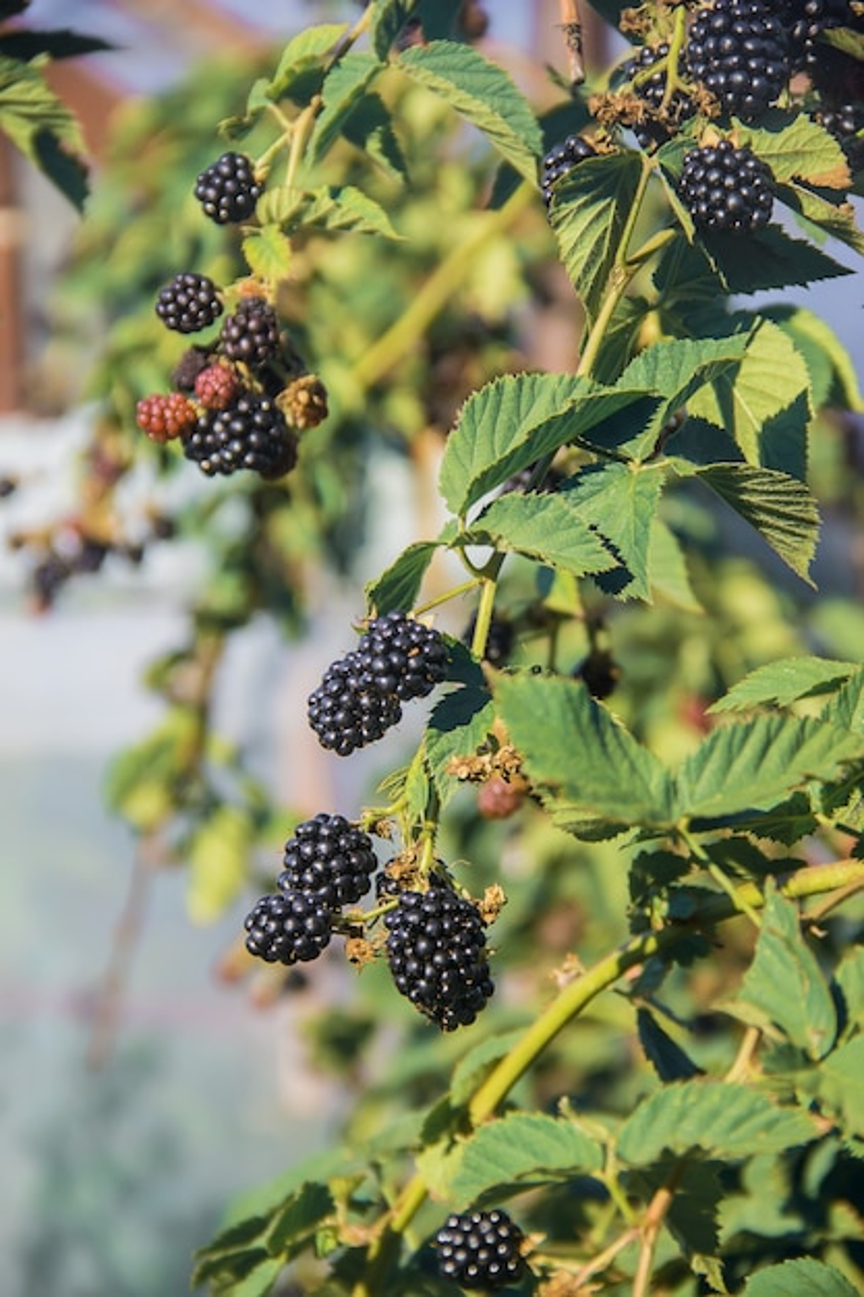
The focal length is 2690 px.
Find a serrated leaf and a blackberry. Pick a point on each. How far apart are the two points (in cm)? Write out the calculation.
Serrated leaf: at (519, 429), depth ≈ 50.7 cm
Blackberry: at (440, 956), depth ≈ 49.3 cm
Gap in the image plane ≈ 9.9 cm
Depth gap = 50.7 - 49.3 = 1.4 cm
Distance = sqrt(gap in the image plane^2 + depth gap^2) = sqrt(9.9^2 + 1.4^2) = 10.0 cm
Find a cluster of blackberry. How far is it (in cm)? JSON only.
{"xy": [311, 889], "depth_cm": 51.2}
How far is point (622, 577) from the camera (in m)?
0.506
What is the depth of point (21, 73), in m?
0.654
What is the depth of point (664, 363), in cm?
51.5
